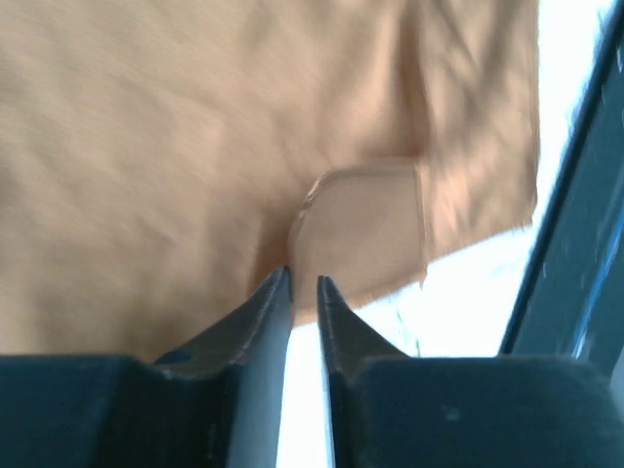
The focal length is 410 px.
[request] If you measured from the camera, would point (517, 430) or point (150, 260) be closer?
[reply] point (517, 430)
[request] what is distance of point (67, 274) to the camera
Roughly is fine.
[reply] 15 cm
[request] depth of point (397, 36)
Roughly is fine.
[reply] 18 cm
[request] How far is point (70, 192) from me, looking through this camera? Roughly is fine.
[reply] 15 cm
[request] How far does the camera sit from point (234, 208)? Roughly is fine.
[reply] 17 cm
[request] Distance of point (302, 236) from the lens? Roughly is fine.
[reply] 18 cm
[request] Give the 3D distance separating point (67, 274) and point (150, 260). Roughly is fine.
[reply] 3 cm
[request] Judging from the image, how far is point (302, 236) from point (234, 208)? Roughly is fine.
[reply] 3 cm
